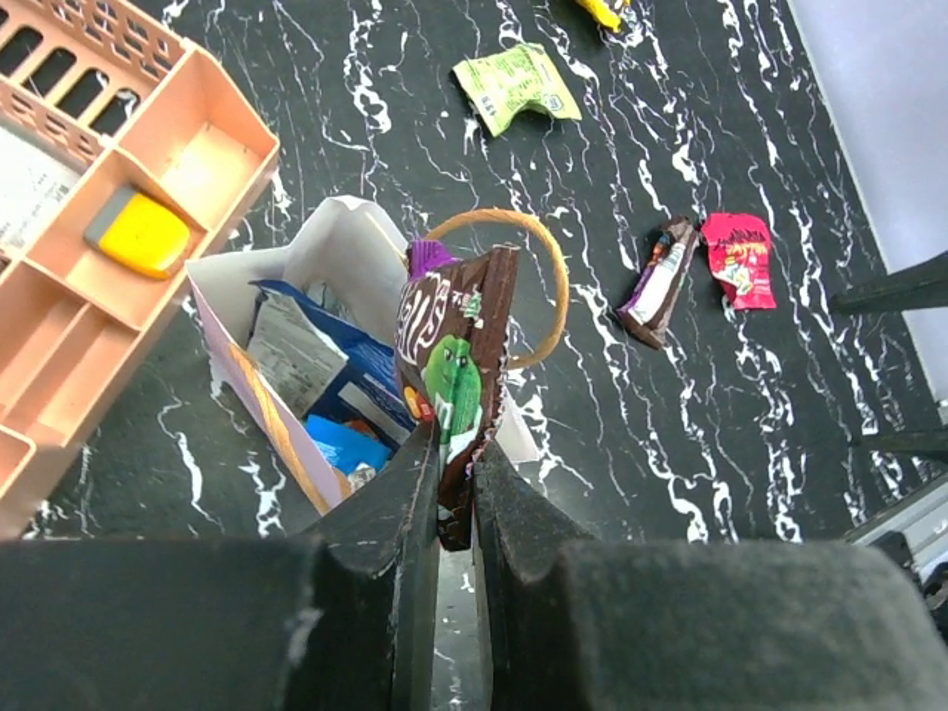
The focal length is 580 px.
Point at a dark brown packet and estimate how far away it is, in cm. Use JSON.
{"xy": [646, 319], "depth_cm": 51.8}
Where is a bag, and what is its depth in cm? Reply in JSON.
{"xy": [347, 251], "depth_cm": 29.3}
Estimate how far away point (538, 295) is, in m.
0.509
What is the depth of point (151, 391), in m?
0.398
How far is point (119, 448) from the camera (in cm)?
38.7
